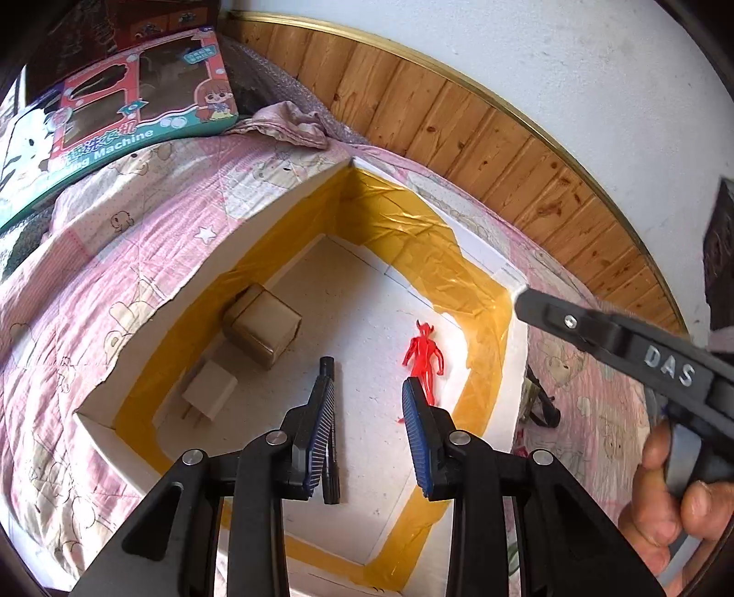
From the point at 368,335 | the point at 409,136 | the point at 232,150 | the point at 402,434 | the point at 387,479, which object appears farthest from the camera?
the point at 409,136

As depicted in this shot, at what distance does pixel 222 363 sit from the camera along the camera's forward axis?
22.4 centimetres

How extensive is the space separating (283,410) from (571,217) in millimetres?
637

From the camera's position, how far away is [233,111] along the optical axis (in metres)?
0.314

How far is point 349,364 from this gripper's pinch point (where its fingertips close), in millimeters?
146

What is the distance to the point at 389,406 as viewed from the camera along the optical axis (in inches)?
10.51

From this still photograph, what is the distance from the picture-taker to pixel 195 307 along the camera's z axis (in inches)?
6.46

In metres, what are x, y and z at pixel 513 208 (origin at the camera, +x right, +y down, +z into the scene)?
(0.311, -0.219, 0.512)

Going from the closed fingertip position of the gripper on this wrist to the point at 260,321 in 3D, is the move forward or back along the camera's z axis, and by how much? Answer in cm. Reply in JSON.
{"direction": "forward", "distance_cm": 8.2}

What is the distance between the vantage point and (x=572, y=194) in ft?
1.405

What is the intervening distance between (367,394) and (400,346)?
0.069m

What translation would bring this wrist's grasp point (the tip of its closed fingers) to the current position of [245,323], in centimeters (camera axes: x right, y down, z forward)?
(-9.5, -2.6, 7.7)

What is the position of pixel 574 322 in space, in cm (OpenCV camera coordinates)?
(9.7, 0.5, 10.5)

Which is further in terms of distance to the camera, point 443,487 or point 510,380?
point 510,380

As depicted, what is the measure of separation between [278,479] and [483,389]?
0.679ft

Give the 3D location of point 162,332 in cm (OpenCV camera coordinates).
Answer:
(-12.3, 1.3, 13.7)

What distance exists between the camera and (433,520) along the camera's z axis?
16.0cm

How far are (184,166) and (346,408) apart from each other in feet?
1.244

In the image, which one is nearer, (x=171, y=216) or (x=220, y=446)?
(x=220, y=446)

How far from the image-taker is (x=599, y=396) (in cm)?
41.9

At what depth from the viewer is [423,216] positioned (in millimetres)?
264

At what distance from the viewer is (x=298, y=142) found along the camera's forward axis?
40.2 cm

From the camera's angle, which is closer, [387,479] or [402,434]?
[387,479]

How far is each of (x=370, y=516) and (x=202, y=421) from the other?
0.169m

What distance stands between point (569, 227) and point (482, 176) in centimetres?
23.2

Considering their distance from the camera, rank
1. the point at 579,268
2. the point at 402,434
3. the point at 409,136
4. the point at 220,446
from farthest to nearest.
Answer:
the point at 579,268
the point at 409,136
the point at 402,434
the point at 220,446

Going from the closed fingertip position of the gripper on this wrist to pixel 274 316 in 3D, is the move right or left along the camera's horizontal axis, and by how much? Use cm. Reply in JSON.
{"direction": "left", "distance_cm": 7.5}
